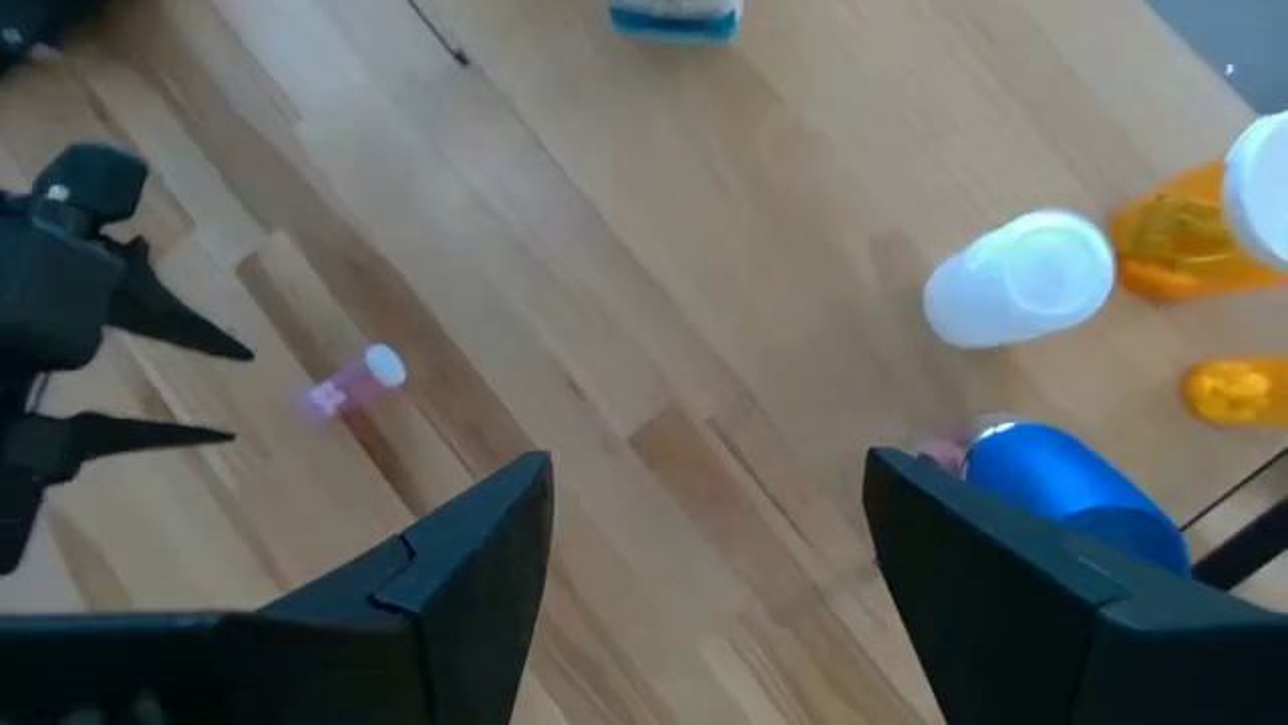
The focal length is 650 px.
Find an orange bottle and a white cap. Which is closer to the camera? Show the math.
Orange bottle: pixel (1200, 234), depth ≈ 18.6 cm
White cap: pixel (1254, 190), depth ≈ 16.0 cm
Compare the depths: 16.0 < 18.6
Closer: white cap
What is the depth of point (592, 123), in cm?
24.7
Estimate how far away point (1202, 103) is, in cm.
22.4
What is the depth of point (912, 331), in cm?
23.2
